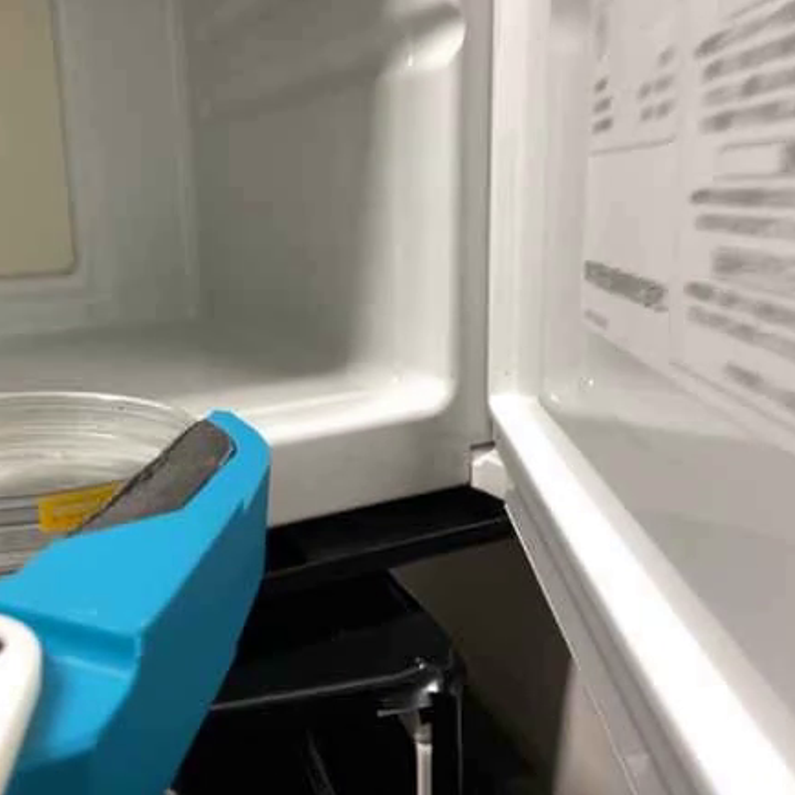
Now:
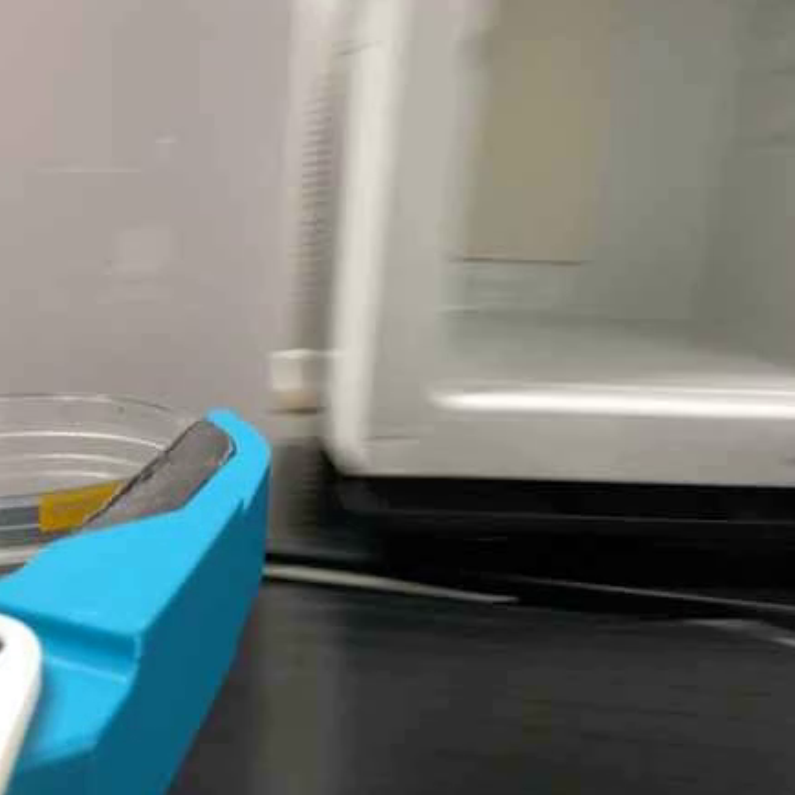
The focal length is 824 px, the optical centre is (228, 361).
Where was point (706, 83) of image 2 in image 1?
[164, 44]
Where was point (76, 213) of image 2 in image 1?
out of view
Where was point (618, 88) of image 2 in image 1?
[66, 55]
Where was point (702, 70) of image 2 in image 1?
[157, 29]
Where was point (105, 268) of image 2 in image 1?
out of view
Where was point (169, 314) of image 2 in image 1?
out of view
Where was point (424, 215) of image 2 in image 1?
out of view
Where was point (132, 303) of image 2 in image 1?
out of view
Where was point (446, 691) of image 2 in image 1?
out of view
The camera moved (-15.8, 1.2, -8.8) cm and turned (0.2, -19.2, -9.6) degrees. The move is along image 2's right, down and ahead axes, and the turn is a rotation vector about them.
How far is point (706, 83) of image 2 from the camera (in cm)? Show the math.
Same point in image 1: (164, 44)
Lens distortion: small
Corrected for the turn = (164, 44) rotated by (-0.2, 19.2, 9.6) degrees = (501, 51)
Disparity in x = 501 − 706 = -205 px
Pixels from centre = 501 − 228 = 273 px
Depth = (focal length × move right − pixels from centre × move ahead) / disparity = (824 × (-15.8) − 273 × (-8.8)) / (-205) = (-13019.2 − (-2402.4)) / (-205) = -10616.8 / (-205) = 51.8 cm
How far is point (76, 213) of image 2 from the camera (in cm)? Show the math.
Same point in image 1: out of view, so can't triangulate
Depth ≈ 35.0 cm
